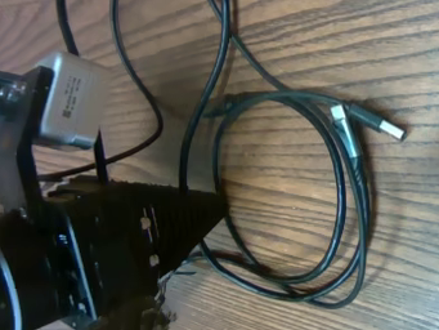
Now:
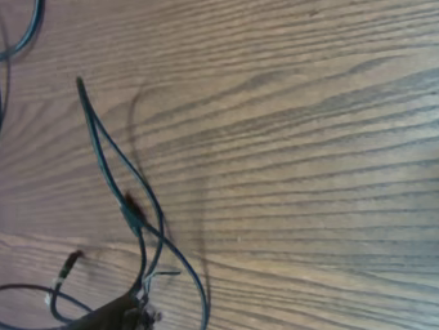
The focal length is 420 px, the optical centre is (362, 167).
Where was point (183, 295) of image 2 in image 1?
hidden
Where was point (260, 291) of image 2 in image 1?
[267, 209]
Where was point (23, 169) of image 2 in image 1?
hidden
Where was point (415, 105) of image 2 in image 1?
out of view
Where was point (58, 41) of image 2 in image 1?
out of view
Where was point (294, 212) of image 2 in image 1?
[305, 125]
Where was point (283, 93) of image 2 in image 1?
out of view
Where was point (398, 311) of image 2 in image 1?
[411, 232]
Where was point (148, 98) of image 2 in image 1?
[151, 0]
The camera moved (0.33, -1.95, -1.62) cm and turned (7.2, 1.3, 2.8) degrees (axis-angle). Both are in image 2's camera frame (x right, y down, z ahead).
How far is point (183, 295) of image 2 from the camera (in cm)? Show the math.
In image 1: hidden, so can't triangulate
Depth ≈ 31.1 cm
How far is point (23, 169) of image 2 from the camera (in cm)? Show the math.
In image 1: hidden, so can't triangulate
Depth ≈ 38.2 cm
